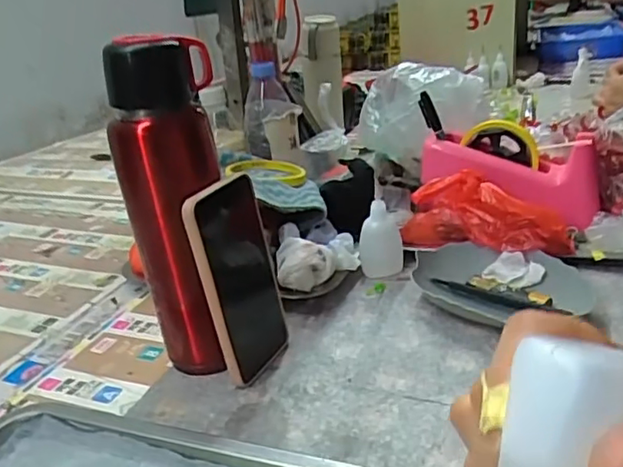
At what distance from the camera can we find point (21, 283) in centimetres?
69.8

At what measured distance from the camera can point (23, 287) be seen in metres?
0.690

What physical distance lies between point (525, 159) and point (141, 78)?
0.428 meters

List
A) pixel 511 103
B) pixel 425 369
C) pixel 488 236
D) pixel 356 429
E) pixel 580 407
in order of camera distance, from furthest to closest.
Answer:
pixel 511 103 > pixel 488 236 > pixel 425 369 > pixel 356 429 > pixel 580 407

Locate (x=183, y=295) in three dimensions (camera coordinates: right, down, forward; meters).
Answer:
(-0.104, 0.050, 0.474)

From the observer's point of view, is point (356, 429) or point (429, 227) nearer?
point (356, 429)

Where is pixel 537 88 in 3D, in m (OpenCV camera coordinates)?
(0.490, -0.313, 1.263)

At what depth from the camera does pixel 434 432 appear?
1.314ft

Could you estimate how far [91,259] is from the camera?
0.741 m

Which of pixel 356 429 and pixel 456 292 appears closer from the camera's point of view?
pixel 356 429

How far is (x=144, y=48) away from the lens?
41.3 cm

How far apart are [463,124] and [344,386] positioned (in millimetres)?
389

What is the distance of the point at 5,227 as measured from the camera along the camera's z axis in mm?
871

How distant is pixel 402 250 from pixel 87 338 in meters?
0.331

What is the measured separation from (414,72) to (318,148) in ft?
0.569

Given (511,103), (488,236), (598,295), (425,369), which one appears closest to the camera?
(425,369)

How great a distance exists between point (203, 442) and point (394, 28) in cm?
151.5

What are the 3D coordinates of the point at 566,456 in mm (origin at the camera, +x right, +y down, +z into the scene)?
(63, 55, 140)

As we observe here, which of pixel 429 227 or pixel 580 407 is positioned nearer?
pixel 580 407

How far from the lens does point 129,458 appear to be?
0.405m

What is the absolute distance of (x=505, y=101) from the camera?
118.6 centimetres

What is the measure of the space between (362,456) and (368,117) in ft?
1.377

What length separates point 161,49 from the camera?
0.419 metres
